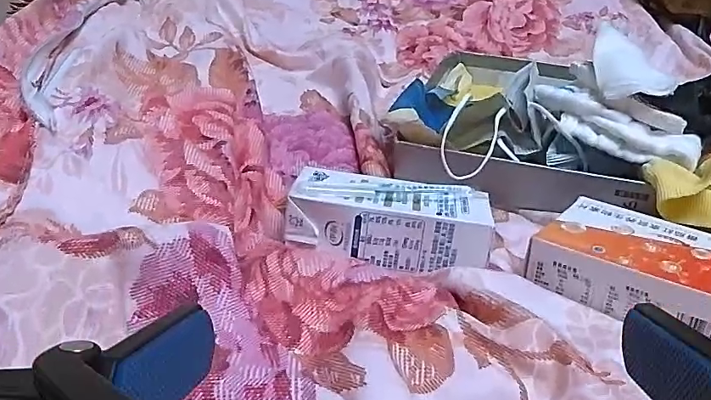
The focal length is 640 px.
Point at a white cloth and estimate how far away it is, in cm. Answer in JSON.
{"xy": [624, 73], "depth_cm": 43.0}
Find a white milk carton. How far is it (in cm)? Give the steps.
Location: (390, 226)
Edge pixels: (287, 212), (493, 236)
Size in the image = √((493 − 287)² + (236 − 212)²) = 207 px
Physical size ≈ 11.1 cm
Distance = focal length × physical size / size in the image = 640 × 11.1 / 207 = 34.3 cm
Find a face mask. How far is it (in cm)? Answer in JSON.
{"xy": [496, 124], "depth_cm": 43.7}
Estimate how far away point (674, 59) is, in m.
0.755
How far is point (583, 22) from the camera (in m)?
0.812
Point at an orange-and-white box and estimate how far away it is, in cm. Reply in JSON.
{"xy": [649, 273], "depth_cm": 30.6}
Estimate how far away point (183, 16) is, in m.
0.470
